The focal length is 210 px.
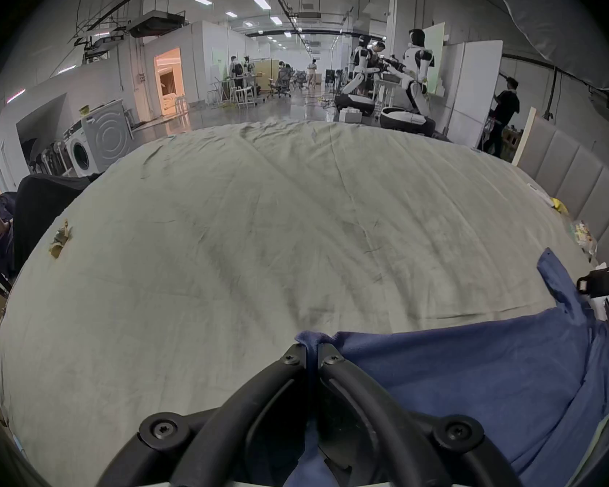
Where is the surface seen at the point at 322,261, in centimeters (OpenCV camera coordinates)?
(1.9, 2.0, 22.3)

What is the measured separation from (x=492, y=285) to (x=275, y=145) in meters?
0.537

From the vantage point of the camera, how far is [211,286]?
0.201 meters

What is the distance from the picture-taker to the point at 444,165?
471 millimetres

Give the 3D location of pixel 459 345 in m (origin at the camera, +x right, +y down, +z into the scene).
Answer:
(0.132, 0.085, 0.130)

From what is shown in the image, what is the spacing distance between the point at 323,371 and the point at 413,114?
2959 mm

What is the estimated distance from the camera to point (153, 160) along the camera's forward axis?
50.3 cm

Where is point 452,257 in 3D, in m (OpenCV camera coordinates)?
(0.199, 0.016, 0.231)

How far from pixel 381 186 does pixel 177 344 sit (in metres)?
0.378

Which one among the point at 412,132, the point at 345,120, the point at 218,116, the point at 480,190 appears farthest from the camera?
the point at 218,116

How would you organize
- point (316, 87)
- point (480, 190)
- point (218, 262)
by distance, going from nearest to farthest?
point (218, 262), point (480, 190), point (316, 87)

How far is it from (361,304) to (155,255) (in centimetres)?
26.0

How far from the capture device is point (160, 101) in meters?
4.552

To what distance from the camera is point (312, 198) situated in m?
0.312

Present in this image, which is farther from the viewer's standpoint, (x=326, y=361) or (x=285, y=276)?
(x=285, y=276)

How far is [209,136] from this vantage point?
615 mm

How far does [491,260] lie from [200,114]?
5.765m

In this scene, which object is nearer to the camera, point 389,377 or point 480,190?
point 389,377

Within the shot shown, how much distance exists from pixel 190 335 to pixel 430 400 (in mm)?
214

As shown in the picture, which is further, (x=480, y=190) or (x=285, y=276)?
(x=480, y=190)

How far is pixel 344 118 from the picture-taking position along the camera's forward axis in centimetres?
269.3

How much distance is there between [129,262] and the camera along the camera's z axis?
0.728ft

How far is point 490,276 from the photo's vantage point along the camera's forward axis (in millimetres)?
207
